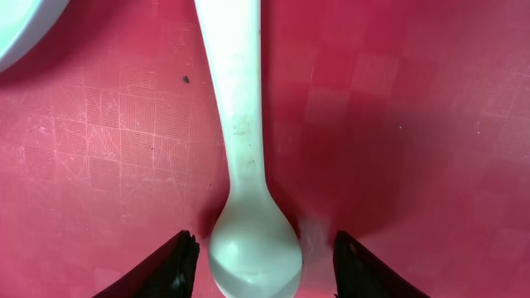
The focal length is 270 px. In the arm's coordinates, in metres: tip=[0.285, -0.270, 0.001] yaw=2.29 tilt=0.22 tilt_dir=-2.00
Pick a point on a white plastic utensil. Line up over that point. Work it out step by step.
White plastic utensil: at (254, 252)
Going straight down, the gripper lands at: (262, 244)
Error right in the image ≈ -0.003 m
Error up in the image ≈ 0.000 m
Image right, in the arm's axes = (cos(yaw), sin(yaw)) = (cos(2.29), sin(2.29)) = (-0.659, 0.752)
Image up, in the arm's axes = (-sin(yaw), cos(yaw)) = (-0.752, -0.659)
Move = error right × image right + error up × image up = -0.003 × (-0.659, 0.752) + 0.000 × (-0.752, -0.659) = (0.002, -0.002) m
Target = tip + move = (0.285, -0.270) + (0.002, -0.002) = (0.287, -0.272) m
Distance to move = √(0.002² + (-0.002)²) = 0.003 m
Lined up before moving (within 0.02 m)? 0.003 < 0.02, so yes
